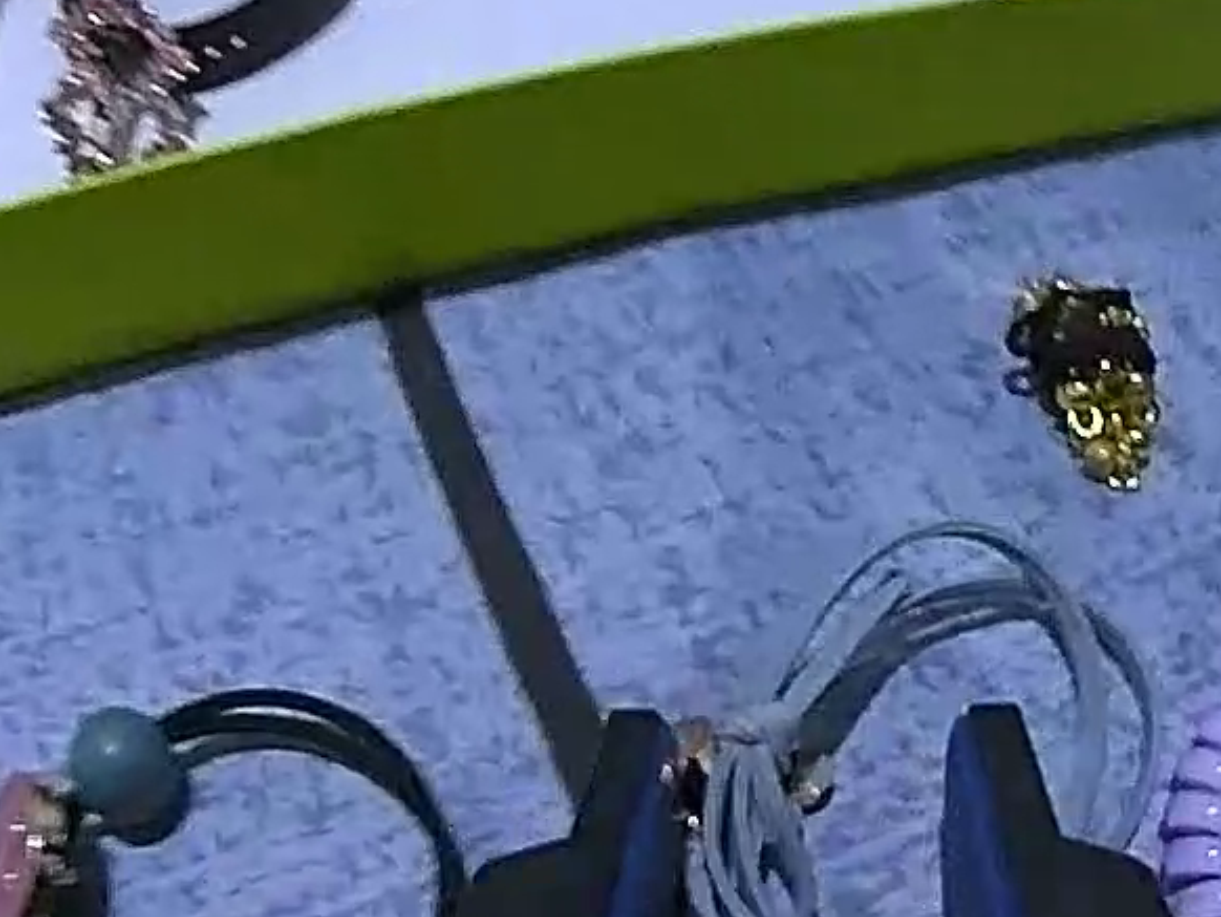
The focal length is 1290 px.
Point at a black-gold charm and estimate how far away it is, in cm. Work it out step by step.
Position in the image: (1089, 378)
Opposite edges: (1055, 275), (1133, 488)
Apparent size = √((1133 − 1055)² + (488 − 275)²) = 227 px
Actual size ≈ 3.1 cm
Distance = focal length × actual size / apparent size = 1290 × 3.1 / 227 = 17.6 cm
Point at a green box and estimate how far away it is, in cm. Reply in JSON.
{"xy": [617, 210], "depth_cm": 18.7}
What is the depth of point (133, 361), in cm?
17.2
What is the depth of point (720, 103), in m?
0.180
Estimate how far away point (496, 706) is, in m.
0.139
